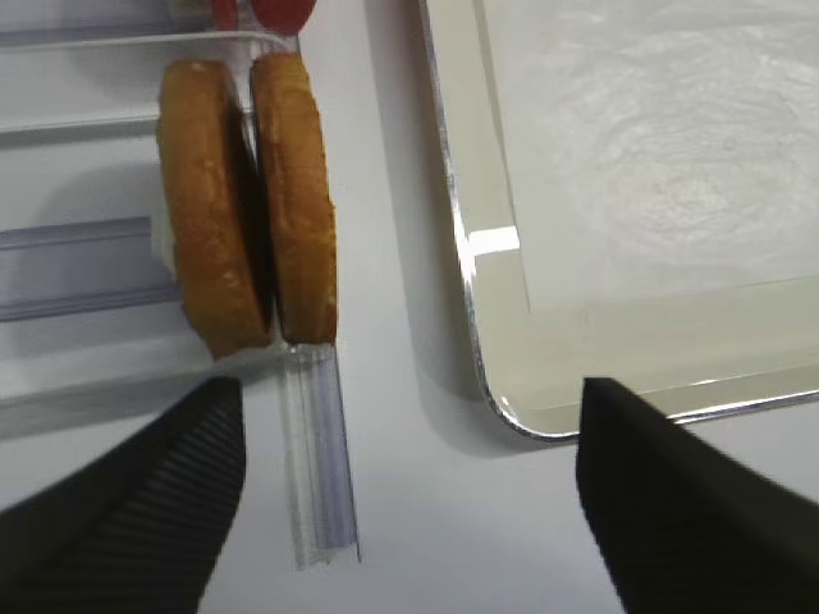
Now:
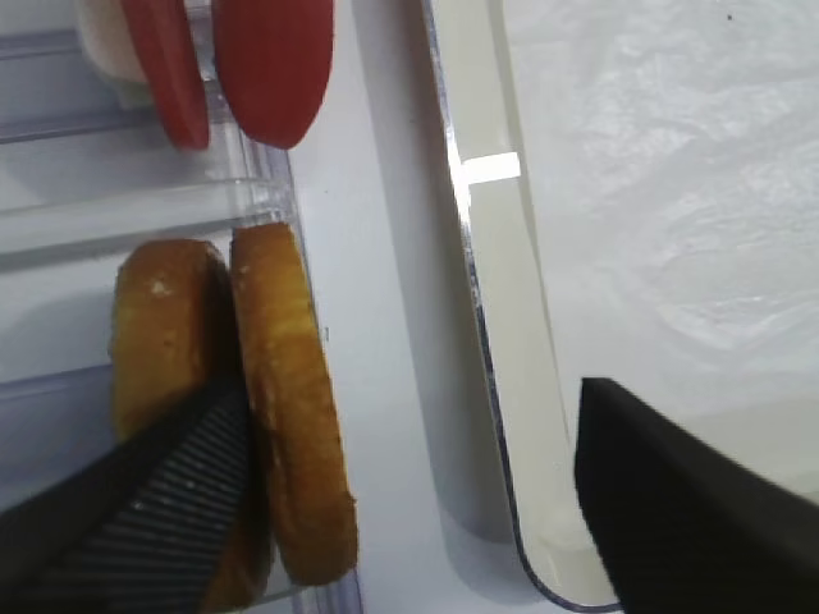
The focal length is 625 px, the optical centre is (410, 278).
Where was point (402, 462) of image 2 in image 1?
[386, 324]
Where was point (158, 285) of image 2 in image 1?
[196, 64]
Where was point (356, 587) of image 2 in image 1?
[341, 430]
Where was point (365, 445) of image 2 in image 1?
[355, 307]
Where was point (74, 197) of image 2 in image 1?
[127, 88]
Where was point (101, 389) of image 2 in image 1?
[134, 241]
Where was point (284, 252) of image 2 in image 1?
[291, 54]
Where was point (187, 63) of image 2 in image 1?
out of view
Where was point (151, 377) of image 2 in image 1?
[187, 105]
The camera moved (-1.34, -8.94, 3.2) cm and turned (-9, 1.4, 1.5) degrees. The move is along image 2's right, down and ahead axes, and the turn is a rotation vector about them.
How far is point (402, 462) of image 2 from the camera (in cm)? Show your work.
In image 1: (386, 324)
Lens distortion: small
Corrected for the turn = (386, 324) rotated by (9, -1.4, -1.5) degrees = (371, 226)
Disparity in y = 226 - 462 = -236 px
Pixels from centre = 226 - 278 = -52 px
Depth = (focal length * move down - pixels from centre * move ahead) / disparity = (625 * (-8.94) - (-52) * 3.2) / (-236) = (-5587.5 - (-166.4)) / (-236) = -5421.1 / (-236) = 23.0 cm
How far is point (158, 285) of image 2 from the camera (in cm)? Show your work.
In image 1: (196, 64)
Lens distortion: small
Corrected for the turn = (196, 64) rotated by (9, -1.4, -1.5) degrees = (156, -49)
Disparity in y = -49 - 285 = -334 px
Pixels from centre = -49 - 278 = -327 px
Depth = (focal length * move down - pixels from centre * move ahead) / disparity = (625 * (-8.94) - (-327) * 3.2) / (-334) = (-5587.5 - (-1046.4)) / (-334) = -4541.1 / (-334) = 13.6 cm
